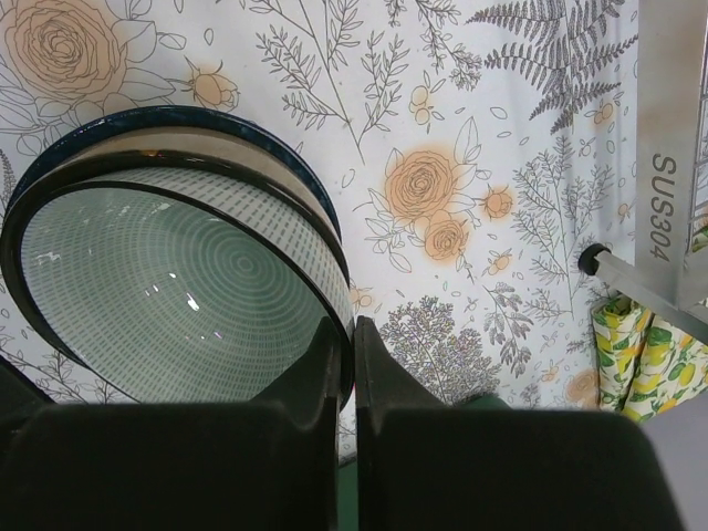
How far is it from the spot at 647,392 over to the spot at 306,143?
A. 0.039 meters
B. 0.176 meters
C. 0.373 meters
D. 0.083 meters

C.

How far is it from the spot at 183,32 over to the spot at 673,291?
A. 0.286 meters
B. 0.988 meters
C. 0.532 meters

A.

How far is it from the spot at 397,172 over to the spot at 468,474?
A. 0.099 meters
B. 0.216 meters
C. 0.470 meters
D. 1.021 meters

B.

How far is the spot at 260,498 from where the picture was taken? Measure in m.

0.031 meters

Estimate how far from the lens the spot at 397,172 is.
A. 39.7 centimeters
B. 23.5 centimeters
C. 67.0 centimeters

B.

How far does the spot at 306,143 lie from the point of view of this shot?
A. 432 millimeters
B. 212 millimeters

B.

